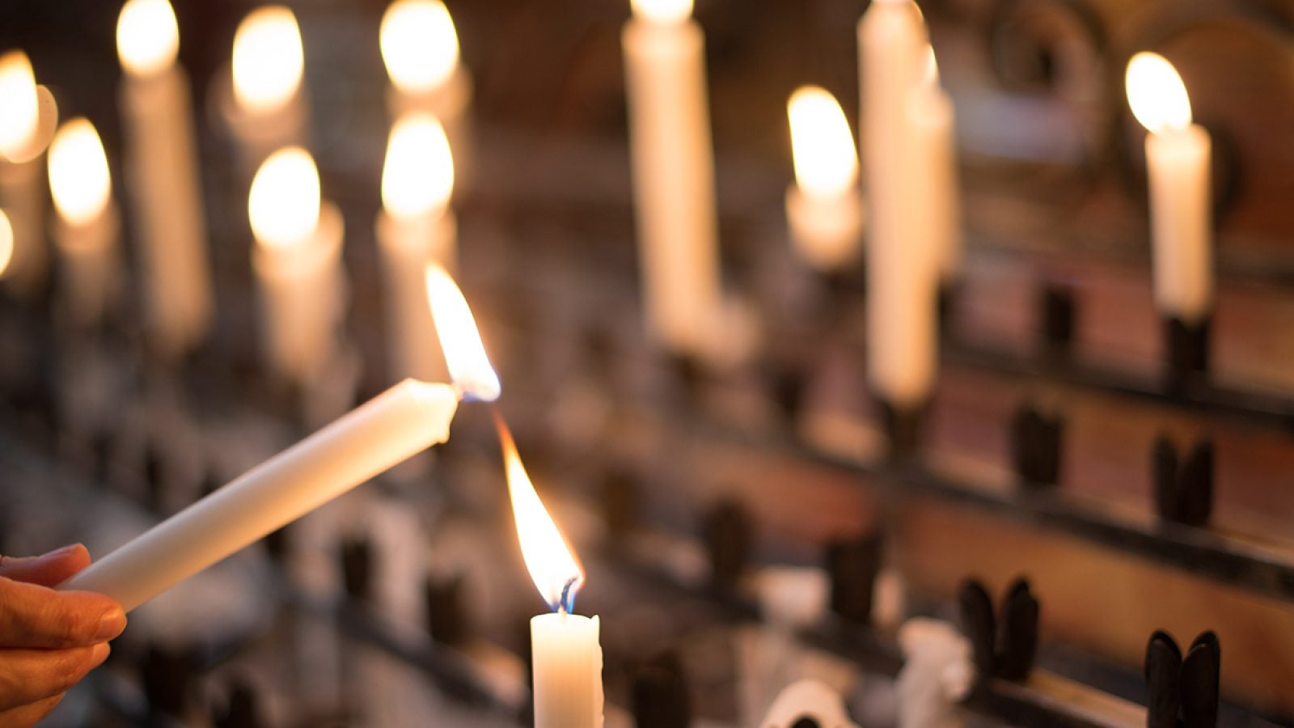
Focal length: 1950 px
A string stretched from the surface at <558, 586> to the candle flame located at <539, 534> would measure 0.018m.
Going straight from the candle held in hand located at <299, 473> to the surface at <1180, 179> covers 0.352m.
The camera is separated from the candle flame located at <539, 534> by 0.537m.
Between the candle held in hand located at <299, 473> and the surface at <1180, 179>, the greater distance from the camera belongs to the surface at <1180, 179>.
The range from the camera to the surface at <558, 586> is 0.527m.
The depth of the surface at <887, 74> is 0.736m.
